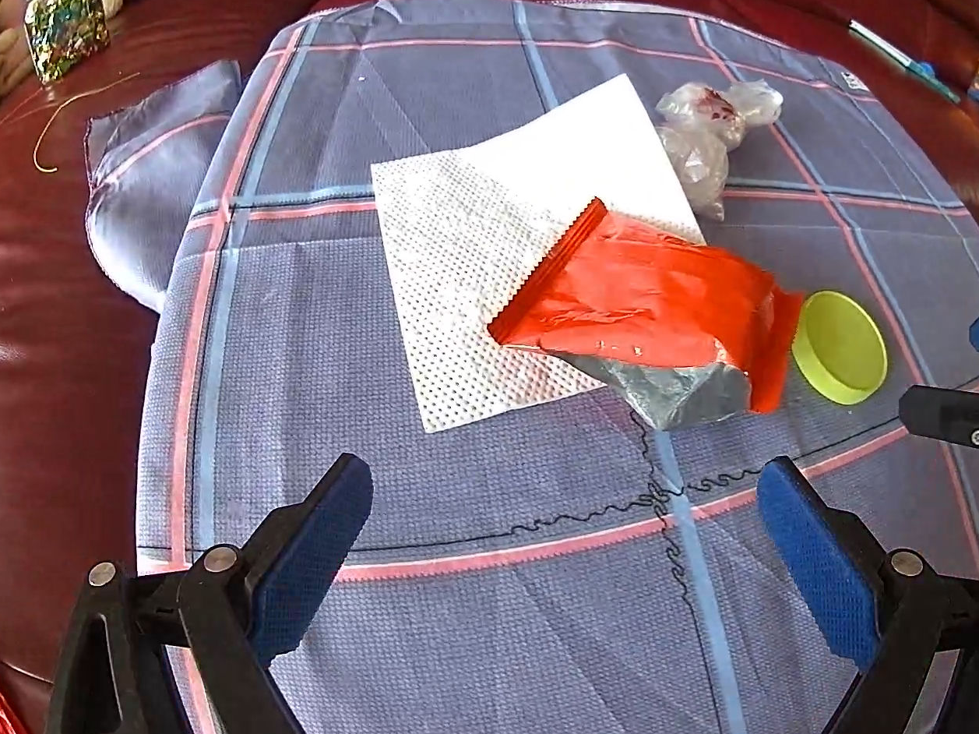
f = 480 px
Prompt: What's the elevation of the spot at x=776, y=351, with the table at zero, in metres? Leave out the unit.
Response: 0.032

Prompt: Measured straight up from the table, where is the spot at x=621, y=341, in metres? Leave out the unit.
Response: 0.027

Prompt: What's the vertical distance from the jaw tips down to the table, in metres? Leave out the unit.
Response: 0.027

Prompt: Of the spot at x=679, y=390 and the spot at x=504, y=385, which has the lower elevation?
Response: spot at x=504, y=385

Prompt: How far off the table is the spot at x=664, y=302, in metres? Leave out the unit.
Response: 0.033

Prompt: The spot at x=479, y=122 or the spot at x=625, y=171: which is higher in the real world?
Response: spot at x=625, y=171

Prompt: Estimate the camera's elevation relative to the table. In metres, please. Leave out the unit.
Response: 0.155

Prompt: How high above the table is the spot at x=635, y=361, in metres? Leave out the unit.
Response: 0.026

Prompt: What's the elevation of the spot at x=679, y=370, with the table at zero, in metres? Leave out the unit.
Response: 0.030

